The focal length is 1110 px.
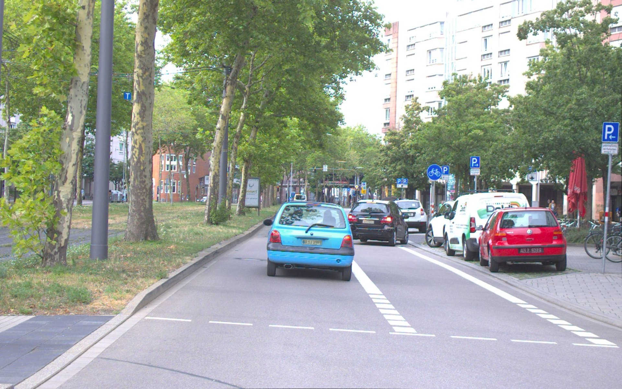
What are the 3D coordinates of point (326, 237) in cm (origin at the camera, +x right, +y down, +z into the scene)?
(31, 81, 1936)

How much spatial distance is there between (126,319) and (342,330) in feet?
8.35

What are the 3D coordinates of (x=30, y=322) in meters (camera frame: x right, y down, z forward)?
(-3.15, 1.48, 12.59)

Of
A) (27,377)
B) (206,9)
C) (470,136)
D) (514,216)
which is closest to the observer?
(27,377)

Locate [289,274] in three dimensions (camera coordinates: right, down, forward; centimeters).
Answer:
(-38, 159, 2111)

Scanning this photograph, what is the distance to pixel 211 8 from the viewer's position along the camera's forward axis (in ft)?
133

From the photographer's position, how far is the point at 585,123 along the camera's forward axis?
129 ft

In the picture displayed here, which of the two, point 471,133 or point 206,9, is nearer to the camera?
point 206,9

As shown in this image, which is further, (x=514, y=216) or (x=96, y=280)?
(x=514, y=216)

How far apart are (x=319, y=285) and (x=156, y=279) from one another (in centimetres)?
346

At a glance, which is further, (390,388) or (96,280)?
(96,280)

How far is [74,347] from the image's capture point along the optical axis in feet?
34.4

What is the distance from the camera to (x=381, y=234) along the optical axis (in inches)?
1515

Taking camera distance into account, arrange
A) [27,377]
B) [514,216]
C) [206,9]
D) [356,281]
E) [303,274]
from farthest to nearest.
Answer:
[206,9] > [514,216] > [303,274] > [356,281] > [27,377]

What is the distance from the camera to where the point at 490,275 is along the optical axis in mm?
24595

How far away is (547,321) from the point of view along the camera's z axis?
15.6 meters

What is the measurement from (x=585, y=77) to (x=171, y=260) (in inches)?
1093

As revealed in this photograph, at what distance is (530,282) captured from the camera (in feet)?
72.5

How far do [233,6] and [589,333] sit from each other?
2809 cm

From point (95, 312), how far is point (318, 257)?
22.1 feet

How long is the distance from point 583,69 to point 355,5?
9.69 m

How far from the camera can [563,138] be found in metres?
38.3

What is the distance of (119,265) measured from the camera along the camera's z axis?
61.2 feet
